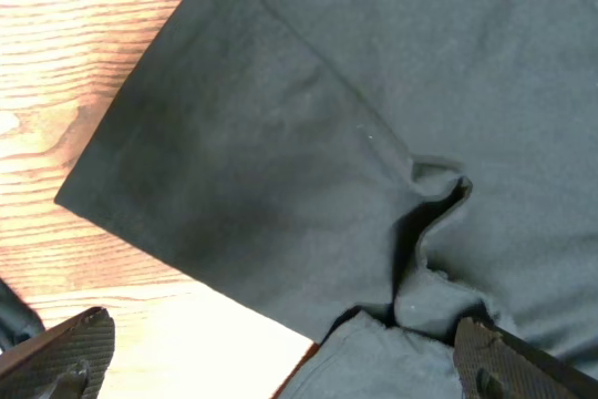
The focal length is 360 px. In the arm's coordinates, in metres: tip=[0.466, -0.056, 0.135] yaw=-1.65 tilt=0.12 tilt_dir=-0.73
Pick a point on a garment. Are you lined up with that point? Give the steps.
Garment: at (309, 118)
Going straight down, the gripper lands at: (269, 175)
Offset right in the picture ≈ 0.024 m
Offset up in the picture ≈ 0.036 m
Picture right, in the arm's axes = (cos(yaw), sin(yaw)) = (cos(-1.65), sin(-1.65)) = (-0.079, -0.997)
Picture up, in the arm's axes = (-sin(yaw), cos(yaw)) = (0.997, -0.079)
Move = offset right × picture right + offset up × picture up = 0.024 × (-0.079, -0.997) + 0.036 × (0.997, -0.079) = (0.034, -0.027) m
Goal = tip + move = (0.466, -0.056) + (0.034, -0.027) = (0.500, -0.083) m
Distance to move = √(0.034² + (-0.027)²) = 0.043 m
Lined up (within 0.02 m)? 0.043 ≥ 0.02, so no
